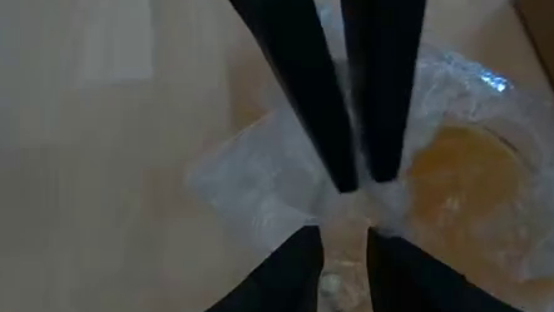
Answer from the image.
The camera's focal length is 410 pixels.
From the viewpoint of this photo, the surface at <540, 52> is 26.5 cm away.
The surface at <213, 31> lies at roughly 26.5 cm from the camera.
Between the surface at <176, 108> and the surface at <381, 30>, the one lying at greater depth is the surface at <176, 108>.
